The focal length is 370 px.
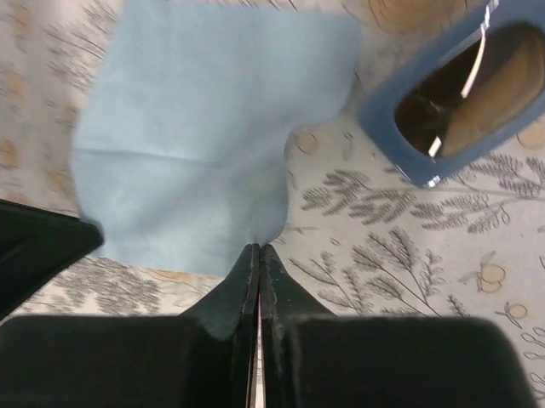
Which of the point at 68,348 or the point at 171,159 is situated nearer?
the point at 68,348

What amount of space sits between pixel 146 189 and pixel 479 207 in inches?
6.04

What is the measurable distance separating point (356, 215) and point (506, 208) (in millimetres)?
61

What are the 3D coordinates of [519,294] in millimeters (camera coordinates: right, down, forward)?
(107, 39, 160)

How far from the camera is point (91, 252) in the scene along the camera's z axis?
19.5cm

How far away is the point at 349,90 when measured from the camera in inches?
6.25

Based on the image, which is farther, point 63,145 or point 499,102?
point 63,145

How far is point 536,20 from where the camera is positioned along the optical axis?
11.5cm

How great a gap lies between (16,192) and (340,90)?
0.671ft

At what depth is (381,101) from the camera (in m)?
0.133

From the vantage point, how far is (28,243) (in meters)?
0.166

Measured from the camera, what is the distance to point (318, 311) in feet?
0.264

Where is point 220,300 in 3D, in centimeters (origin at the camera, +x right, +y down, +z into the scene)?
(-1.3, 2.3, 8.7)

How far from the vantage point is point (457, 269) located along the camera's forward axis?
0.165 metres

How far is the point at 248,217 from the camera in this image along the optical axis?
174 millimetres

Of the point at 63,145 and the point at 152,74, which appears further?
the point at 63,145

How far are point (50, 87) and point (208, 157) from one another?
10.3 cm
